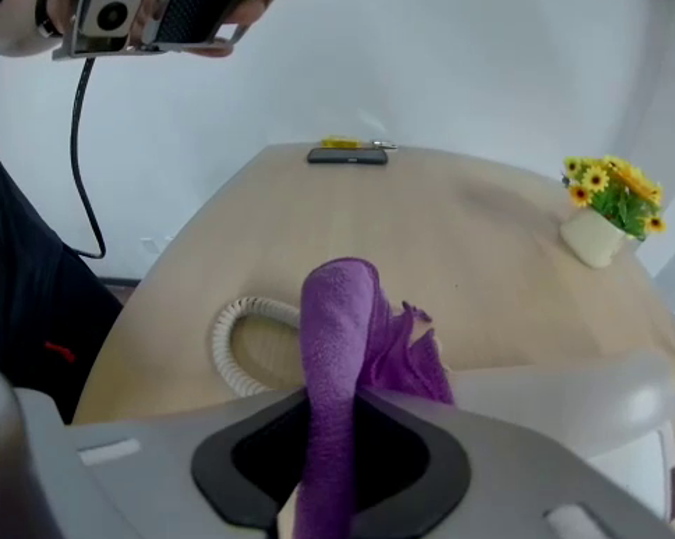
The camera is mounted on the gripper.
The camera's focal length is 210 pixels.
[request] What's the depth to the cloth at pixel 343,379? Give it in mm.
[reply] 91 millimetres.
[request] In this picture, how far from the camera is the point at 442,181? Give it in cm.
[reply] 37.1 centimetres.
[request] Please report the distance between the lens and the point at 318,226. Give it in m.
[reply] 0.264 metres.
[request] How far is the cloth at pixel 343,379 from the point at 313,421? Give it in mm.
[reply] 24 millimetres.
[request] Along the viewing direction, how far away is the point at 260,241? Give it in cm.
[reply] 24.6 centimetres.
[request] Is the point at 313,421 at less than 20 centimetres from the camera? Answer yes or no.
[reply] Yes.
